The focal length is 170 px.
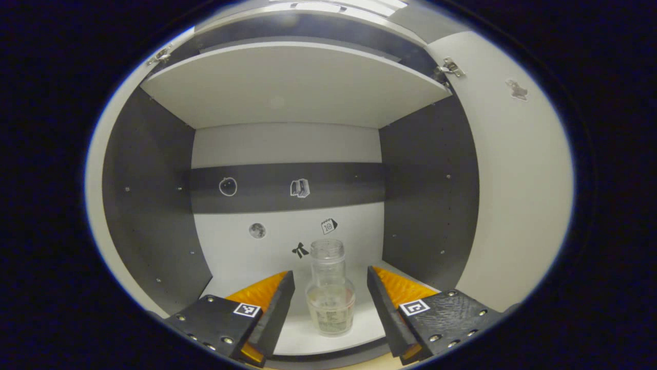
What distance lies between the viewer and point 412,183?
0.340 m

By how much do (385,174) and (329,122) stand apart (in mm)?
224

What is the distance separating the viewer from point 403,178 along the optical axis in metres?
0.370

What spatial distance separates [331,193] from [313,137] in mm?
166

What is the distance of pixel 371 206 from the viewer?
43.9 centimetres

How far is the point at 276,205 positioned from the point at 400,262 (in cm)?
36.0

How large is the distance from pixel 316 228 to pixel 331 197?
0.096 m

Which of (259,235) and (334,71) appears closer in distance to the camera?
(334,71)

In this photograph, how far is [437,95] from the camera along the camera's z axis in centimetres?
21.8

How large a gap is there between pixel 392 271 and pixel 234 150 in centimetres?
53.6

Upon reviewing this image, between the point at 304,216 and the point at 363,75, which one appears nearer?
the point at 363,75

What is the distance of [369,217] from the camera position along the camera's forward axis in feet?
1.431

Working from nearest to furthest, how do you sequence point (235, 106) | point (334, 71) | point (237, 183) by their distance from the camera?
point (334, 71)
point (235, 106)
point (237, 183)

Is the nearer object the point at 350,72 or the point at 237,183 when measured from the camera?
the point at 350,72

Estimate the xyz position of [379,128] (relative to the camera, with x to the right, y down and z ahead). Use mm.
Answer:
(152, -200, 448)

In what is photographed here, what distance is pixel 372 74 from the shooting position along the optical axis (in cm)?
19.3

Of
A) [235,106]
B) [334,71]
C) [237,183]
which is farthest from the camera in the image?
[237,183]

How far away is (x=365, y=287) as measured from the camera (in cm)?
31.6

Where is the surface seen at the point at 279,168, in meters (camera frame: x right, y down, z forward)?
(-0.112, -0.051, 0.366)

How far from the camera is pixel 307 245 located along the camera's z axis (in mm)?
379

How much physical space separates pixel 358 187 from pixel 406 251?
9.08 inches

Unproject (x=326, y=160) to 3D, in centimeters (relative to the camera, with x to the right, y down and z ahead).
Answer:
(-0.4, -7.6, 40.4)

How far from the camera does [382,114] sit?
347 millimetres
